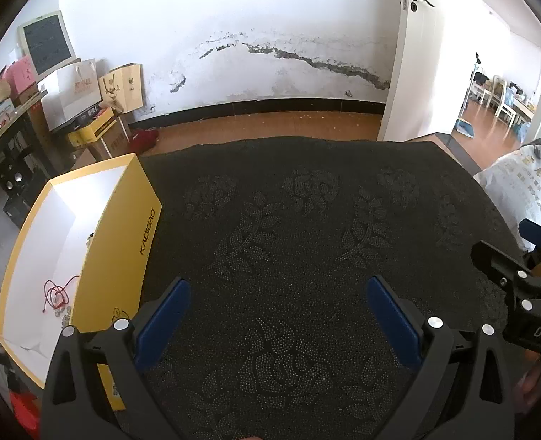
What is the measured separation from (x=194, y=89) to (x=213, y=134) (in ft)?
1.322

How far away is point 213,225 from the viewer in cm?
29.9

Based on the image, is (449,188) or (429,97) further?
(429,97)

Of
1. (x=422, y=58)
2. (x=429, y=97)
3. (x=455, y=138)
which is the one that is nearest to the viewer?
(x=422, y=58)

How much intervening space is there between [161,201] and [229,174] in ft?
0.411

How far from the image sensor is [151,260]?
0.267 metres

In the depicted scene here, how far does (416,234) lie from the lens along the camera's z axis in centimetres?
27.0

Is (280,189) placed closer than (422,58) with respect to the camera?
Yes

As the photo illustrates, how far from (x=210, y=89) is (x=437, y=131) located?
1.801 meters

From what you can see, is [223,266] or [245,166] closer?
[223,266]

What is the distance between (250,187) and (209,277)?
6.11 inches

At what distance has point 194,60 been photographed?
1095mm

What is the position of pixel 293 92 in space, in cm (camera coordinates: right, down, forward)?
(15.7, -89.4, 134.1)

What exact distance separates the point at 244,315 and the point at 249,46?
1.478 metres

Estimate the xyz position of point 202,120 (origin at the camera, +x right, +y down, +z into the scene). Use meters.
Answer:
(-0.517, -0.746, 1.457)

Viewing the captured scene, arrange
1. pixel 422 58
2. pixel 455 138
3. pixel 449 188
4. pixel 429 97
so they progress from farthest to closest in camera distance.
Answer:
pixel 455 138 → pixel 429 97 → pixel 422 58 → pixel 449 188

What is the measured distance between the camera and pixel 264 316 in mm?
220

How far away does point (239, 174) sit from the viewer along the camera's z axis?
0.362 metres

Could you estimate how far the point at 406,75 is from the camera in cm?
76.8

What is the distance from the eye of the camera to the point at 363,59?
111.1cm

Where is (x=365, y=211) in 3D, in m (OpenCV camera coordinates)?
(0.140, -0.012, 0.301)

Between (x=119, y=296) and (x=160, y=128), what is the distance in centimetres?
164.7

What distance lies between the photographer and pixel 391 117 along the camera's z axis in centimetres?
96.8
